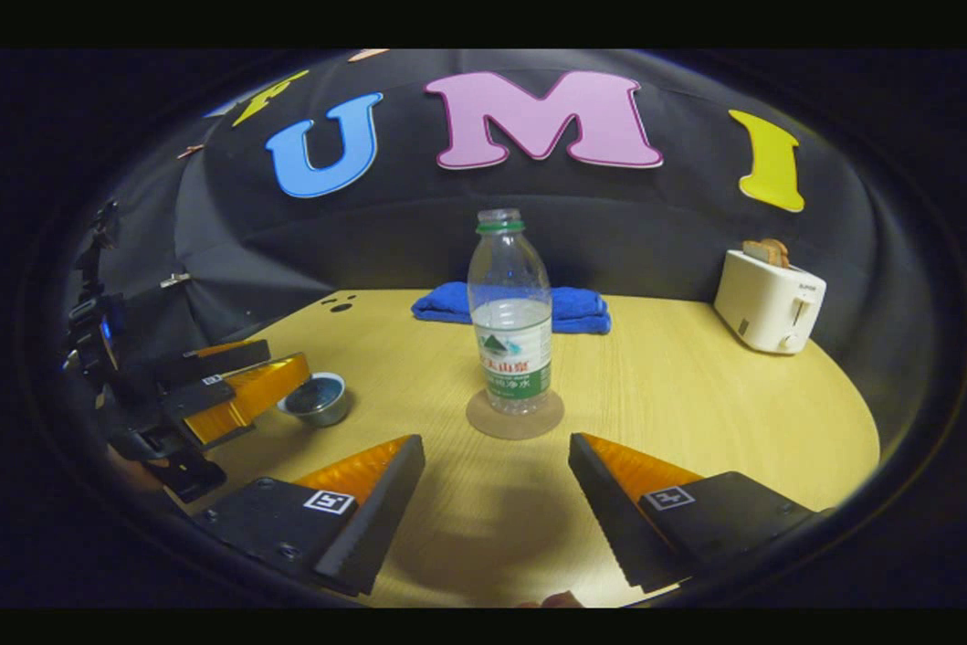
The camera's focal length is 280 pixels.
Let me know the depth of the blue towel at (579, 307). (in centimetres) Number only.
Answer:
43.4
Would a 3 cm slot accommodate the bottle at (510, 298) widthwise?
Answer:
No
